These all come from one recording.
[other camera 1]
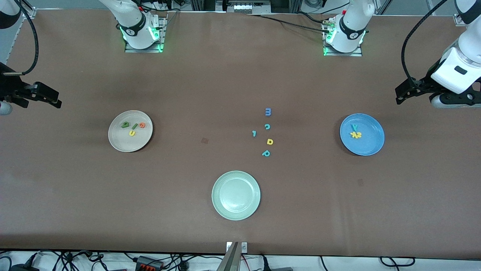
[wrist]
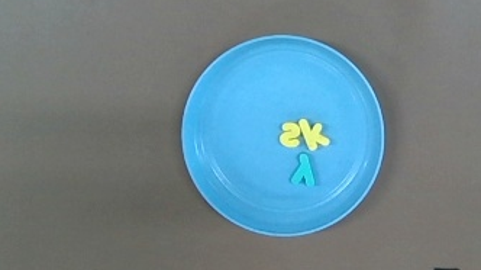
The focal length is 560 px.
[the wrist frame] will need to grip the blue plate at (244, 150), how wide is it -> Approximately 19.8 cm.
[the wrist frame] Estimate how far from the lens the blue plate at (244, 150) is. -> Approximately 56.8 cm.
